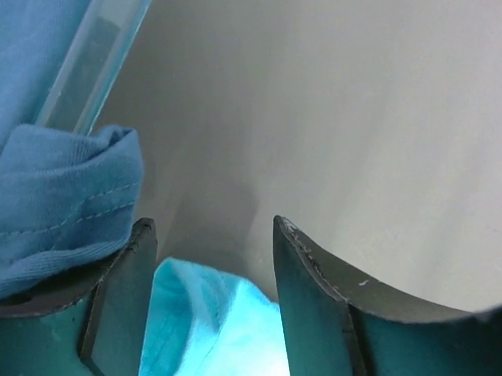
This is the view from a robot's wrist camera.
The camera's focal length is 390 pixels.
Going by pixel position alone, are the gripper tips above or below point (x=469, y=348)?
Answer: above
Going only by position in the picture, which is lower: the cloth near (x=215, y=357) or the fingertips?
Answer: the cloth near (x=215, y=357)
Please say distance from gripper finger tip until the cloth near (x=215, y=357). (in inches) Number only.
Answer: 2.0
